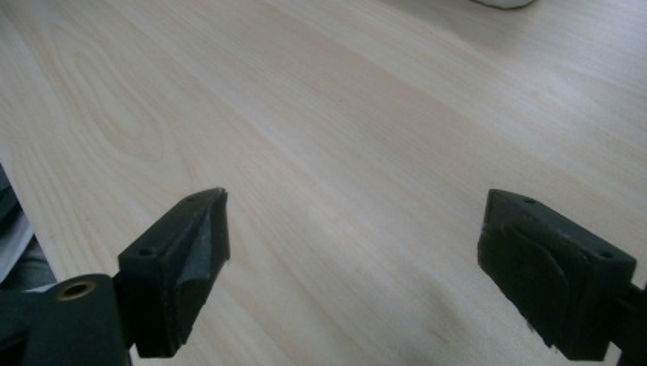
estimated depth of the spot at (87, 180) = 17 centimeters
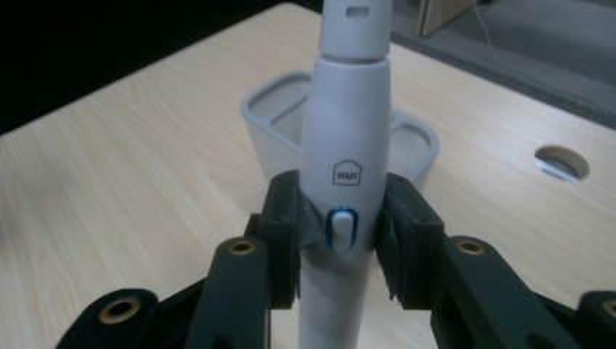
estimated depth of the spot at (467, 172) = 33 centimeters
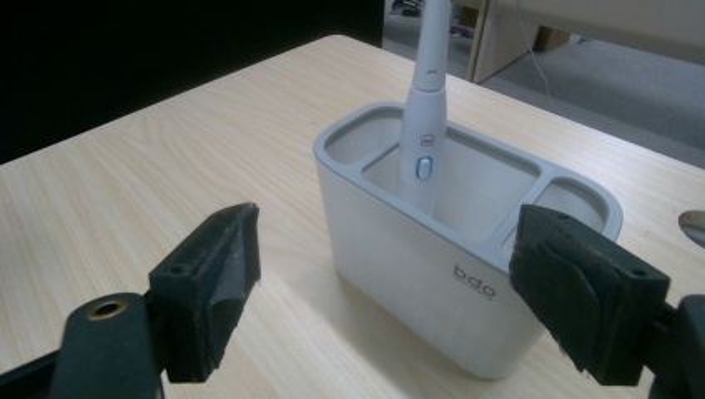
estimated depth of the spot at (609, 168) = 36 centimeters
